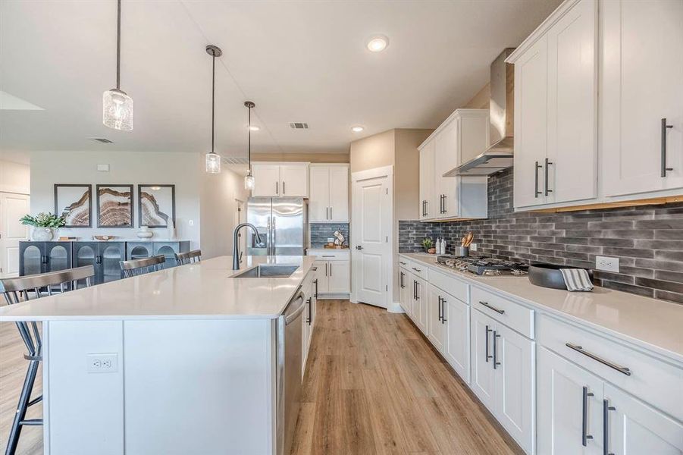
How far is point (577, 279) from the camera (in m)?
1.40
